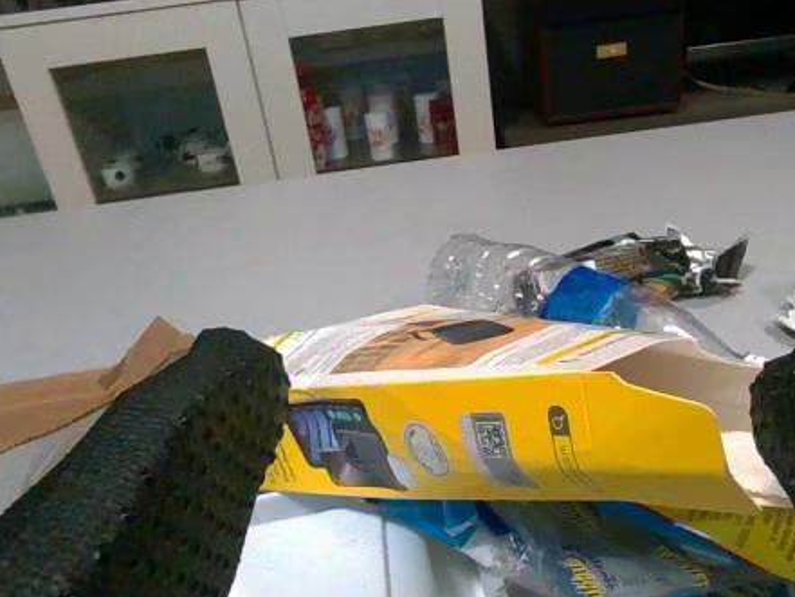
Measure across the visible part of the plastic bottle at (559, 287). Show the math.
Physical size ≈ 10.9 cm
Endpoints: (432, 265), (684, 310)
Size in the image = √((684 − 432)² + (310 − 265)²) = 256 px
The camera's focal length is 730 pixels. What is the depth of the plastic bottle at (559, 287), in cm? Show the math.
Depth = focal length × physical size / size in the image = 730 × 10.9 / 256 = 31.1 cm
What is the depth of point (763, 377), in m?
0.102
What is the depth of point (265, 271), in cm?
48.0
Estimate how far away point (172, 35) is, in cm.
106.1
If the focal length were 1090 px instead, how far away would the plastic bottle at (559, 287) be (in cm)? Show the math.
Depth = focal length × physical size / size in the image = 1090 × 10.9 / 256 = 46.4 cm
